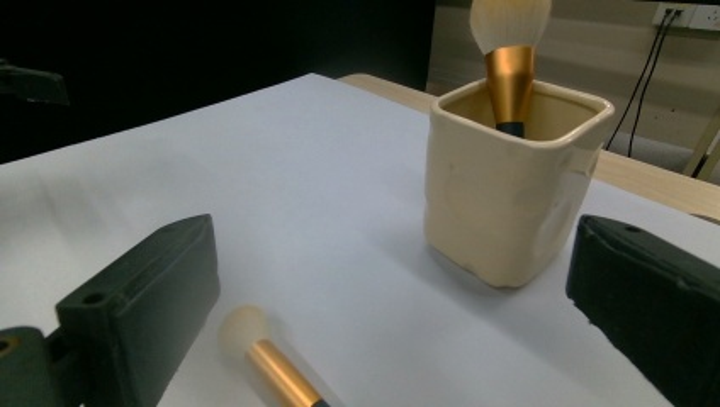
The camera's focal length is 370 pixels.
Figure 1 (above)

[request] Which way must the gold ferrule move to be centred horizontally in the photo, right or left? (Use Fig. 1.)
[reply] left
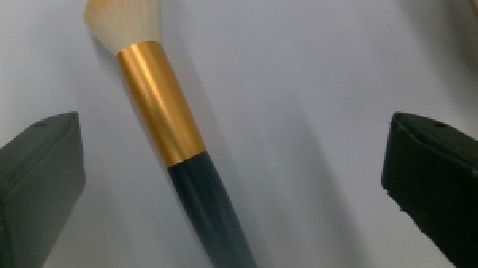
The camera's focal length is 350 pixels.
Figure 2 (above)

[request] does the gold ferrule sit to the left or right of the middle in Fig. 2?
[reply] left
